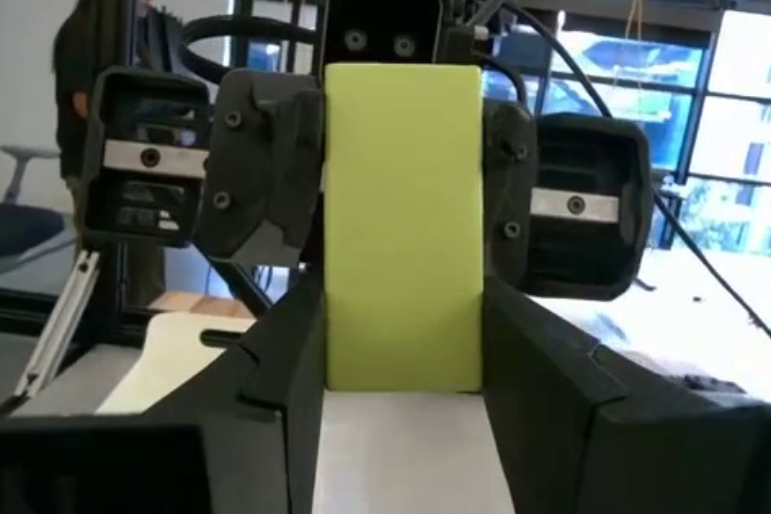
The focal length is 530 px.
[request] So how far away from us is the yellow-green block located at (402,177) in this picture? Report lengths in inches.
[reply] 3.8
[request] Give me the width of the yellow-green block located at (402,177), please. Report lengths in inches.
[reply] 1.1
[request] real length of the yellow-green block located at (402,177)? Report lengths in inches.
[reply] 2.3
